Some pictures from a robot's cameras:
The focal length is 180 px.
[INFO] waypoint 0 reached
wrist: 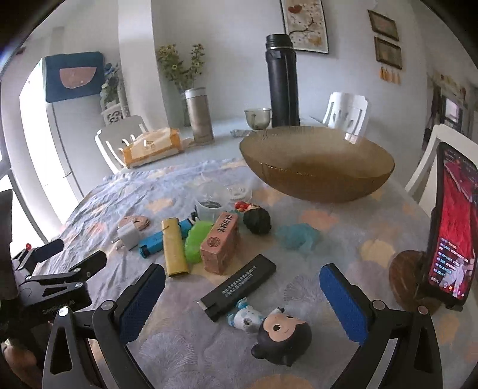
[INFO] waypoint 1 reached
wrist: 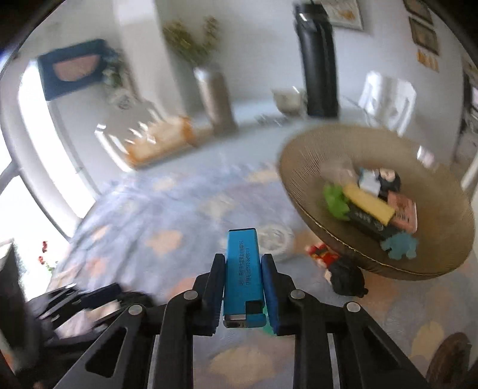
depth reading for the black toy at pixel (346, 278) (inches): 5.0
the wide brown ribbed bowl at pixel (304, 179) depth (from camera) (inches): 8.7
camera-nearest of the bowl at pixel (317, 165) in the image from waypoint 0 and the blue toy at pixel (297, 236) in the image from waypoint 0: blue toy
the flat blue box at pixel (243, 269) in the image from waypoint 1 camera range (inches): 4.3
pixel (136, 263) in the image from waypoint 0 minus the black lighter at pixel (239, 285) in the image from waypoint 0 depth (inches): 1.7
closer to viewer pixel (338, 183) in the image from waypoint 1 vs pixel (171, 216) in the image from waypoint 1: pixel (338, 183) in the image from waypoint 1
